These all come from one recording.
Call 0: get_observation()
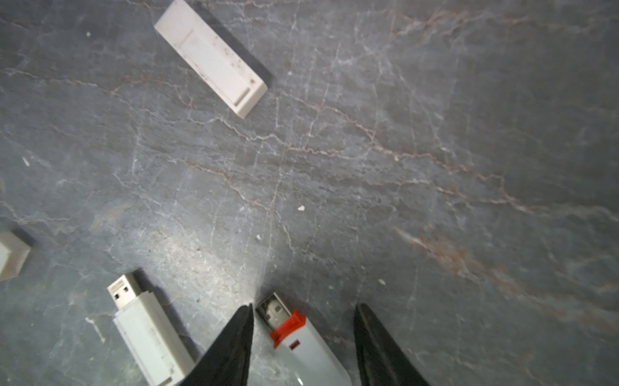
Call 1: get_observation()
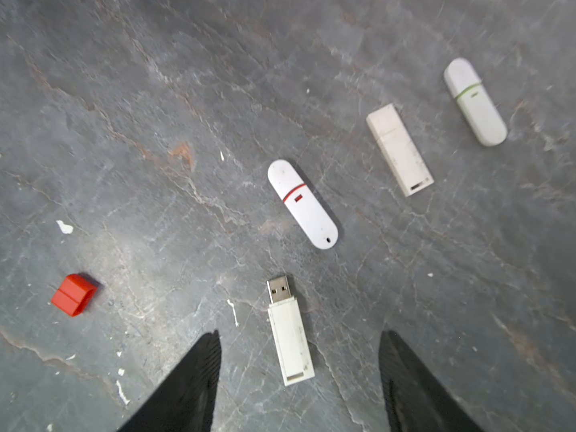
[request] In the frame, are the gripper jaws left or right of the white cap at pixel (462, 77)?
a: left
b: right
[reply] a
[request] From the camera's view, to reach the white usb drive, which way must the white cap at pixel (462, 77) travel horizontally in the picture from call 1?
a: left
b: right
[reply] a
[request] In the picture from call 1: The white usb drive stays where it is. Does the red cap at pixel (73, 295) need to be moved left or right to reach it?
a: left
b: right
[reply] b
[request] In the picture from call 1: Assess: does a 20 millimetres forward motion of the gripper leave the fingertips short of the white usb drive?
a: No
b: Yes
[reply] b
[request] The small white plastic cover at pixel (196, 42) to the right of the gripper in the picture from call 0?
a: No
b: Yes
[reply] a
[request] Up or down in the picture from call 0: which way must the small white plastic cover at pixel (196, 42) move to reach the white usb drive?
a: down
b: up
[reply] a
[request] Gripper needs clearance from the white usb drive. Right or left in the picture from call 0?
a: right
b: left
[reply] a
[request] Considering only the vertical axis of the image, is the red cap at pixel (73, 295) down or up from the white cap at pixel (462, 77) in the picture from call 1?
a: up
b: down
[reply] b
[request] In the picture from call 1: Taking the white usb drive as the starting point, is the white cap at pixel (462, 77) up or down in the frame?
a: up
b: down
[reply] a
